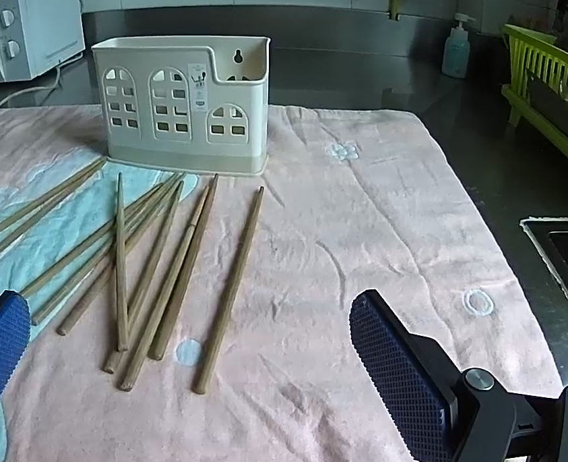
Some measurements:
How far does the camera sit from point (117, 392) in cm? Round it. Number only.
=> 23
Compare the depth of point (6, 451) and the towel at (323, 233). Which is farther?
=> towel at (323, 233)
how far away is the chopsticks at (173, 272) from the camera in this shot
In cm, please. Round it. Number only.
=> 32
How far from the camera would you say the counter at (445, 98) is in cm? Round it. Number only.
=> 79
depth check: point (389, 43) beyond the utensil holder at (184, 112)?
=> yes
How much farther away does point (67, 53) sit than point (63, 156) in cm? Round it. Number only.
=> 42
